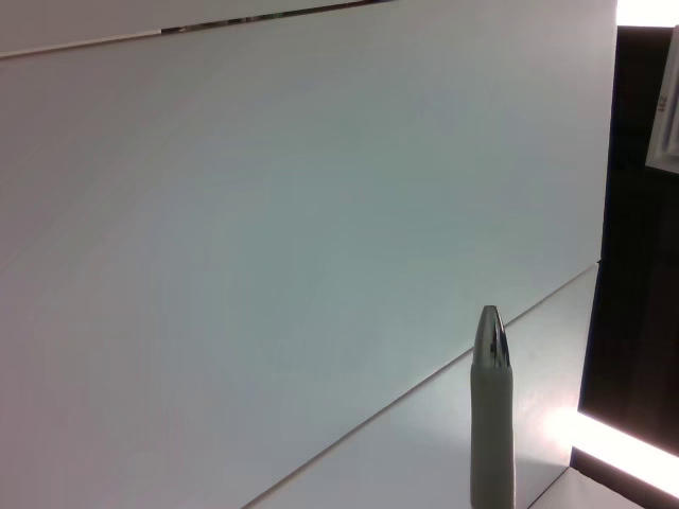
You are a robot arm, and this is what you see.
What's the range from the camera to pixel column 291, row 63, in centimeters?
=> 49.5
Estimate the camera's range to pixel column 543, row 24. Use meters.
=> 0.735
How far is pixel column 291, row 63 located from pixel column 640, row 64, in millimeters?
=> 3445
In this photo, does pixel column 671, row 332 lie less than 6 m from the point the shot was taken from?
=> Yes
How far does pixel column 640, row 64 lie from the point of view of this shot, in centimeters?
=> 340.2
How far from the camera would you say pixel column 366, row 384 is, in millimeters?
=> 656
